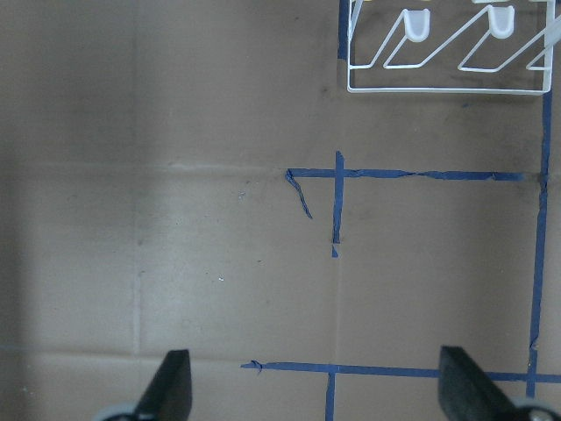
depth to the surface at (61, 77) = 507 millimetres.
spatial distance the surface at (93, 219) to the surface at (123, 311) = 123 millimetres.
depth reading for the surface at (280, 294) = 504 millimetres.
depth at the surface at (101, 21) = 501 millimetres.
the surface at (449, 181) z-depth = 484 millimetres.
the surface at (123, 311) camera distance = 518 millimetres.
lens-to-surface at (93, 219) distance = 514 millimetres.
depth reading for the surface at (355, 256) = 496 millimetres.
